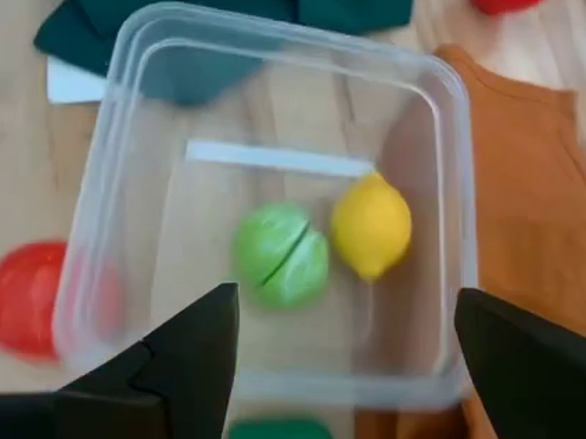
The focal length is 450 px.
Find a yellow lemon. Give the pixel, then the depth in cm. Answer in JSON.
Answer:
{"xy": [371, 226], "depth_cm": 22.7}

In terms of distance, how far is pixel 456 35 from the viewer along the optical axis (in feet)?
1.094

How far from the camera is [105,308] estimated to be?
18.2 cm

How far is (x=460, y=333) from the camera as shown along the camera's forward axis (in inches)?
4.23

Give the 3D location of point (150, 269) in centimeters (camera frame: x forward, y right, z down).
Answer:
(24.1, -7.5, 2.7)

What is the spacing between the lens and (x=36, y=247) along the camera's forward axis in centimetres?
19.9

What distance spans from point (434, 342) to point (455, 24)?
24.7 centimetres

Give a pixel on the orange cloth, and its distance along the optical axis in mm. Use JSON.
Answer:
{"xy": [542, 295], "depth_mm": 260}

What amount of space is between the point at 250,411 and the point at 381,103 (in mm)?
207

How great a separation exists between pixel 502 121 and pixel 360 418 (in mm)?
219

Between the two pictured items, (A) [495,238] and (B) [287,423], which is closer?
(B) [287,423]

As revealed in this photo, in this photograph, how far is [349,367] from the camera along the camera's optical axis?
9.57 inches

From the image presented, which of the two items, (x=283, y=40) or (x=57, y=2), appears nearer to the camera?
(x=283, y=40)

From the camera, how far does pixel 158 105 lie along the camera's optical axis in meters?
0.270

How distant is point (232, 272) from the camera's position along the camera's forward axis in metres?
0.249

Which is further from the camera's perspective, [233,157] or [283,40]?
[233,157]

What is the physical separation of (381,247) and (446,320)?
47 mm

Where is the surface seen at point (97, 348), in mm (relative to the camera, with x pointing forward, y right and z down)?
(166, -71, 47)

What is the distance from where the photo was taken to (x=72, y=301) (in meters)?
0.166
